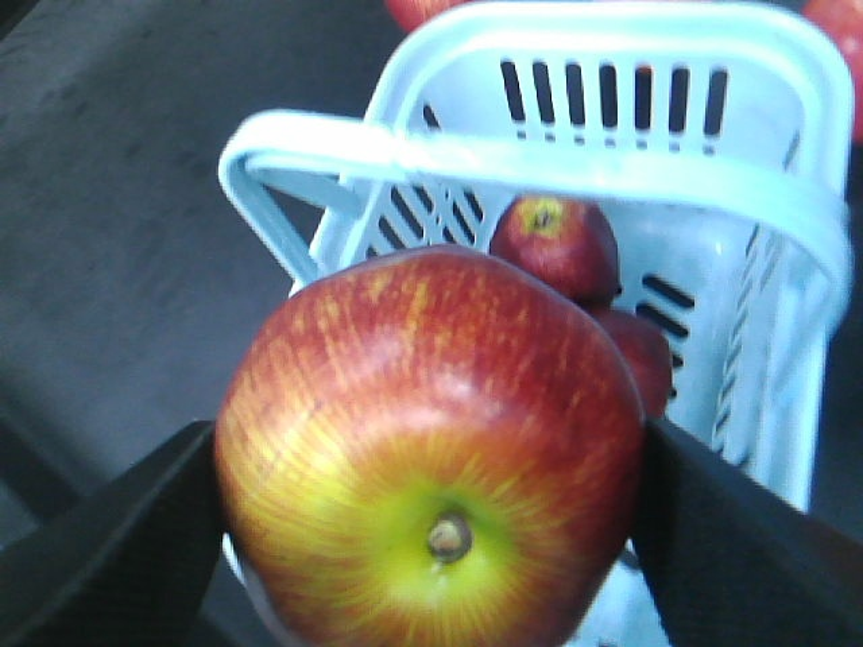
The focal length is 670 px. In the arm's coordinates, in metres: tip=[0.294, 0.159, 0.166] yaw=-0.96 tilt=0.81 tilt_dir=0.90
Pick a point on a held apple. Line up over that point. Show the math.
Held apple: pixel (432, 452)
Spot straight below the gripper: (428, 471)
Error right in the image ≈ 0.007 m
Error up in the image ≈ -0.001 m
Image right, in the arm's axes = (cos(yaw), sin(yaw)) = (cos(-0.96), sin(-0.96)) = (0.574, -0.819)
Image up, in the arm's axes = (-sin(yaw), cos(yaw)) = (0.819, 0.574)
Move = error right · image right + error up · image up = 0.007 · (0.574, -0.819) + (-0.001) · (0.819, 0.574) = (0.003, -0.006) m
Goal = tip + move = (0.294, 0.159) + (0.003, -0.006) = (0.297, 0.153) m
Length of the move = √(0.003² + (-0.006)²) = 0.007 m
Lined up to begin with (within 0.02 m)? 0.007 < 0.02, so yes
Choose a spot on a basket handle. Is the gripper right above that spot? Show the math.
Basket handle: pixel (540, 162)
Spot straight below the gripper: (428, 471)
Error right in the image ≈ 0.021 m
Error up in the image ≈ 0.081 m
Image right, in the arm's axes = (cos(yaw), sin(yaw)) = (cos(-0.96), sin(-0.96)) = (0.574, -0.819)
Image up, in the arm's axes = (-sin(yaw), cos(yaw)) = (0.819, 0.574)
Move = error right · image right + error up · image up = 0.021 · (0.574, -0.819) + 0.081 · (0.819, 0.574) = (0.078, 0.029) m
Goal = tip + move = (0.294, 0.159) + (0.078, 0.029) = (0.372, 0.188) m
Length of the move = √(0.078² + 0.029²) = 0.083 m
Lined up (within 0.02 m)? 0.083 ≥ 0.02, so no
